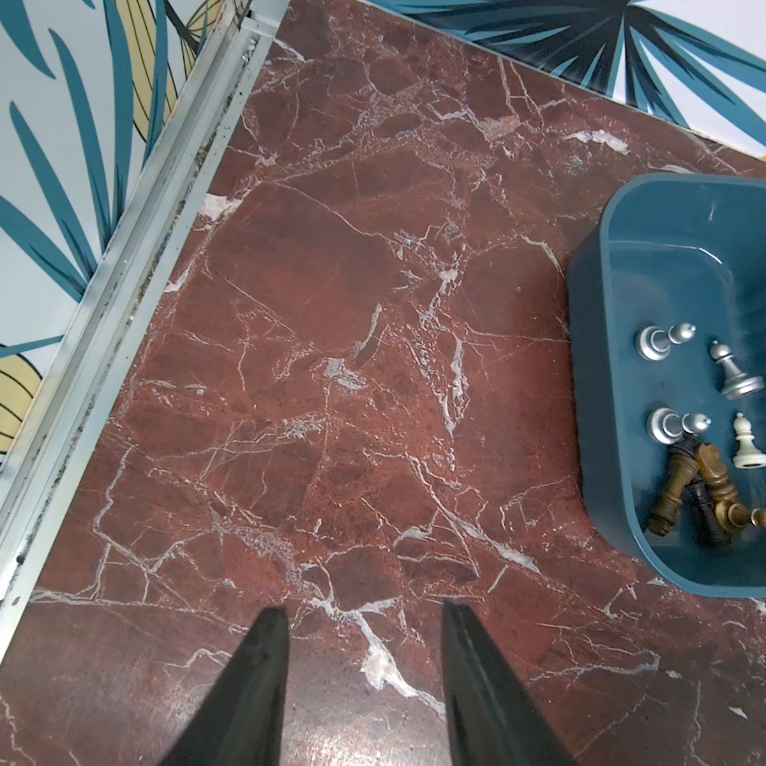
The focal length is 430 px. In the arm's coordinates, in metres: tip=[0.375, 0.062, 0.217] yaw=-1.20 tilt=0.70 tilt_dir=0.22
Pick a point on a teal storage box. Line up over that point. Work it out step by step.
Teal storage box: at (712, 251)
Going straight down, the gripper lands at: (326, 529)
Error right in the image ≈ 0.300 m
Error up in the image ≈ 0.197 m
Image right, in the arm's axes = (cos(yaw), sin(yaw)) = (cos(-1.20), sin(-1.20)) = (0.362, -0.932)
Image up, in the arm's axes = (-sin(yaw), cos(yaw)) = (0.932, 0.362)
Move = error right * image right + error up * image up = 0.300 * (0.362, -0.932) + 0.197 * (0.932, 0.362) = (0.292, -0.208) m
New position = tip + move = (0.375, 0.062) + (0.292, -0.208) = (0.667, -0.146) m
Length of the move = sqrt(0.292^2 + (-0.208)^2) = 0.359 m
Lined up already (within 0.02 m)? 0.359 >= 0.02, so no
